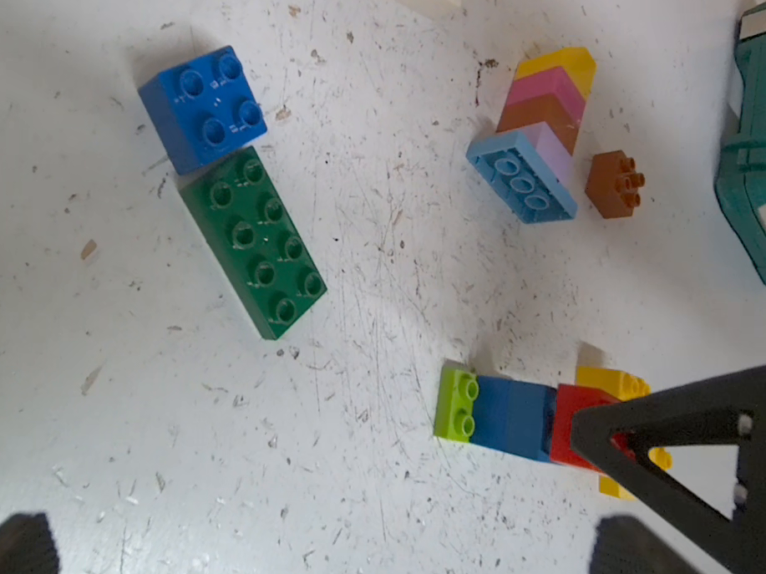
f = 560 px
Q1. To centre the green brick located at column 235, row 202 in the next shot, should the wrist yaw left or right?
A1. left

Q2. After turning the printed photo 180 degrees, which side of the blue square brick located at column 513, row 411 is the green brick located at column 235, row 202 on, left or right?
A2. right

